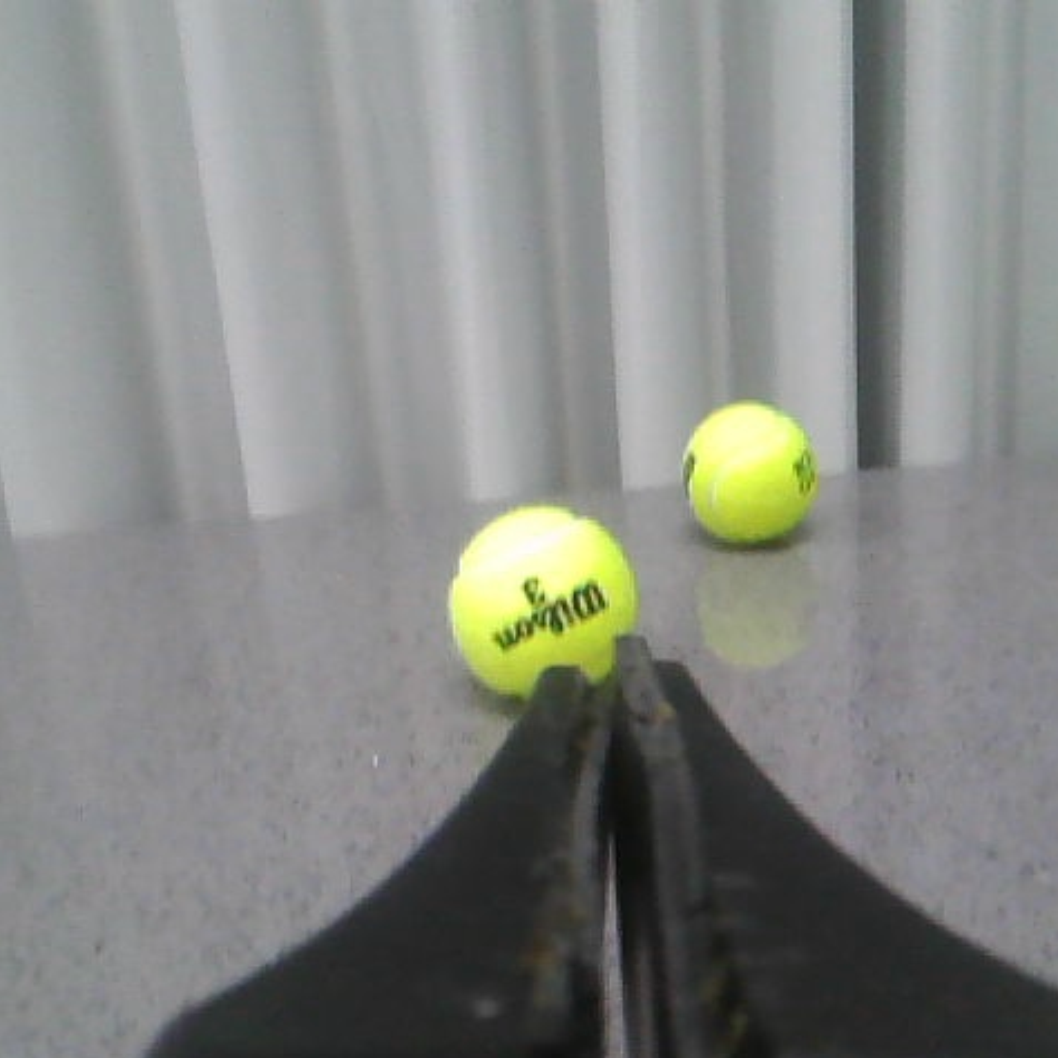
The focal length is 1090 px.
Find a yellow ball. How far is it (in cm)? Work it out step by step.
Pixel: (543, 597)
Edge pixels: (452, 616), (633, 578)
Apparent size = sqrt((633 - 452)^2 + (616 - 578)^2) = 185 px
True size: about 6.6 cm
Depth = focal length * true size / apparent size = 1090 * 6.6 / 185 = 38.9 cm
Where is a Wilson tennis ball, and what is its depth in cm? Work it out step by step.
Pixel: (751, 474)
Edge pixels: (749, 402), (749, 543)
Apparent size = 543 - 402 = 141 px
True size: about 7.2 cm
Depth = focal length * true size / apparent size = 1090 * 7.2 / 141 = 55.7 cm
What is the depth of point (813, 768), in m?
0.342
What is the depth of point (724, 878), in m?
0.074
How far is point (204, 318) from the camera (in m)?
0.664
